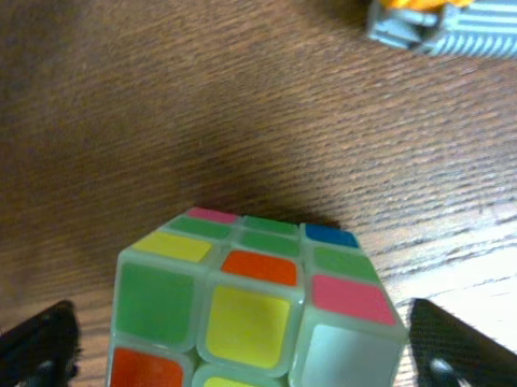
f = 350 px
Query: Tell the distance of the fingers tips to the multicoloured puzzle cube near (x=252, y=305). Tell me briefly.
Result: From the end effector fingertips to the multicoloured puzzle cube near (x=252, y=305) it is 1.3 in.
